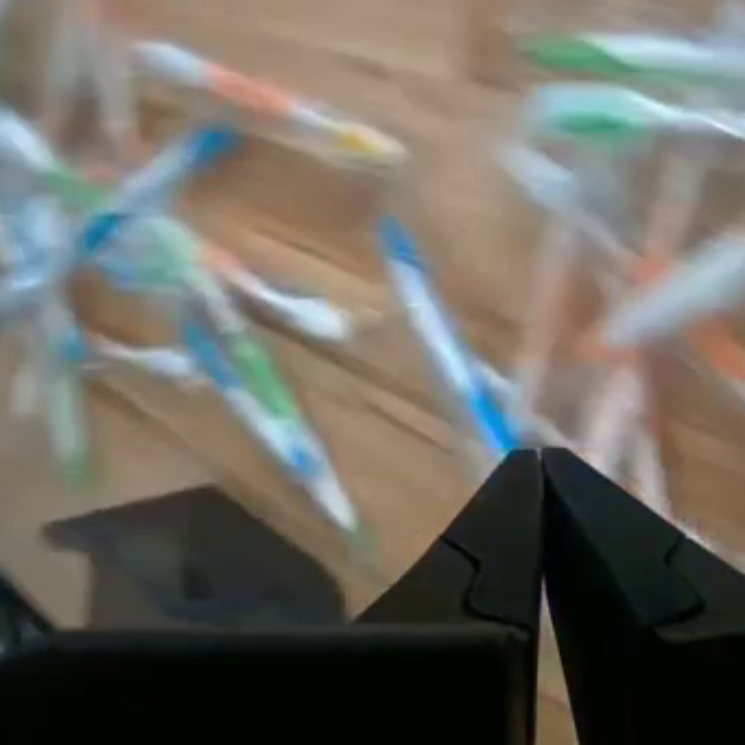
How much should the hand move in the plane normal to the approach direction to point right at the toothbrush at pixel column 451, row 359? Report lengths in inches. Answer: Left 0.9 inches / down 1.9 inches.
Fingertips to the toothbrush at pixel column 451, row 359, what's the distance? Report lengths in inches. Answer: 7.1 inches.
